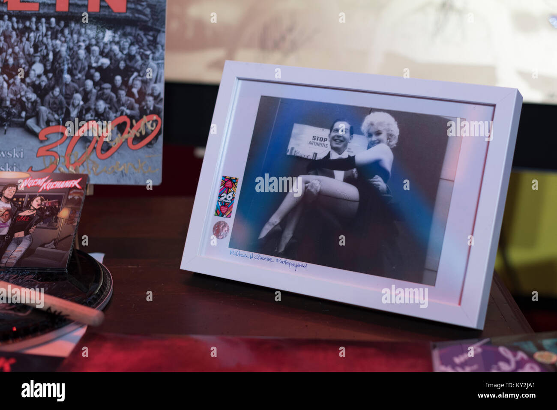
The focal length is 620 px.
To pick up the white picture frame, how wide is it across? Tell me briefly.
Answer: It measures about 36.3 cm.
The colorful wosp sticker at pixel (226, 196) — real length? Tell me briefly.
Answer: Best guess, 5.2 cm.
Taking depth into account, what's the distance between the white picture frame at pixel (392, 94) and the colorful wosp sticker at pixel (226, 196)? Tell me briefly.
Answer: Approximately 24.5 cm.
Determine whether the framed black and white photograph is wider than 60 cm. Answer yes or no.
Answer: no
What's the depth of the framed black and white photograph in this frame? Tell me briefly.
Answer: I'd estimate 75.2 cm.
